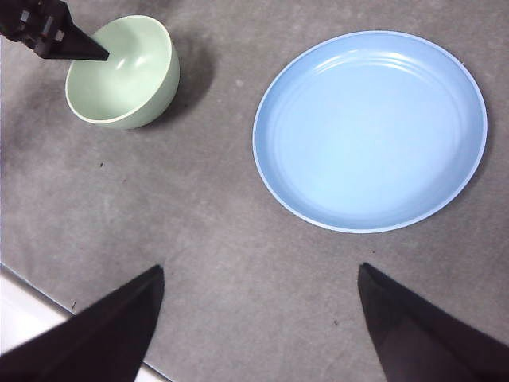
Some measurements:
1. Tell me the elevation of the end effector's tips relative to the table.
201 mm.
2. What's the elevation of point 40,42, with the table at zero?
109 mm.
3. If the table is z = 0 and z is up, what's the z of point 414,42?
24 mm.
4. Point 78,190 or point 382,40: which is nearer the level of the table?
Point 78,190.
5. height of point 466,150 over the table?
15 mm.
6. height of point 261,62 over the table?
0 mm.
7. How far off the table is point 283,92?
17 mm.
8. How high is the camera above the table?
322 mm.
